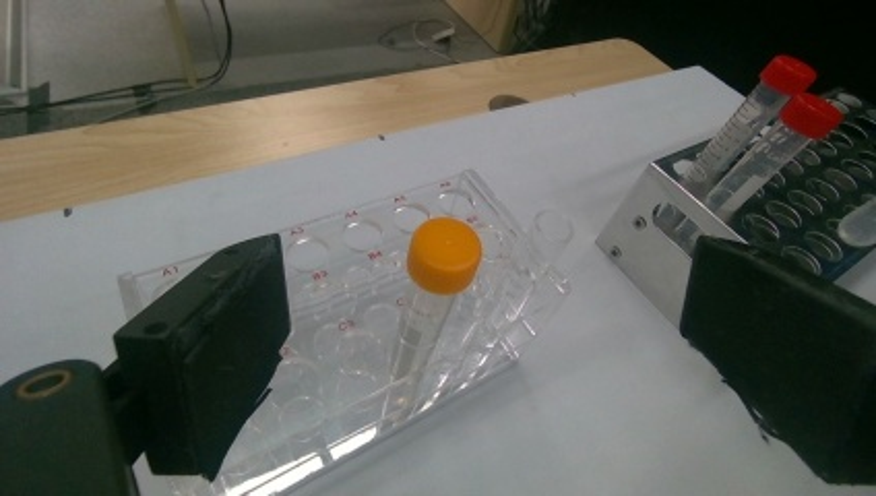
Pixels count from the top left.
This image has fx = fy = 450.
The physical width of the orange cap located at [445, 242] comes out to 20 mm.
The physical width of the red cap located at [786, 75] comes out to 20 mm.
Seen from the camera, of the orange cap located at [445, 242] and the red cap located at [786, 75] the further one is the red cap.
